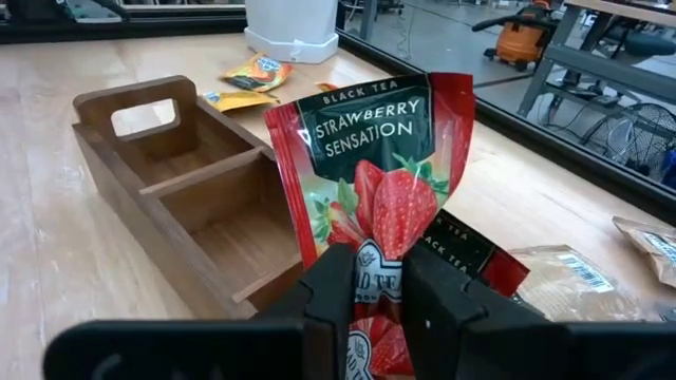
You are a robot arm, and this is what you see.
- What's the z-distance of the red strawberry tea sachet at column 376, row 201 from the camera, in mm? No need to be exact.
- 97 millimetres.
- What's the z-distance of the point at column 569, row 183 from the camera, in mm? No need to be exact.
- 307 millimetres.
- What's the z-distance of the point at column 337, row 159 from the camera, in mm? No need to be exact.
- 105 millimetres.
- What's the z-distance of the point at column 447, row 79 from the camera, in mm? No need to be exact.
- 104 millimetres.
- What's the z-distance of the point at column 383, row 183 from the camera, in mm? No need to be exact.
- 99 millimetres.
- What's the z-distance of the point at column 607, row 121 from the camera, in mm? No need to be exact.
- 1382 millimetres.
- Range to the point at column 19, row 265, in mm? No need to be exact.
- 175 millimetres.
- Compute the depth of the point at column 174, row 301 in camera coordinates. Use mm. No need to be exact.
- 171 millimetres.
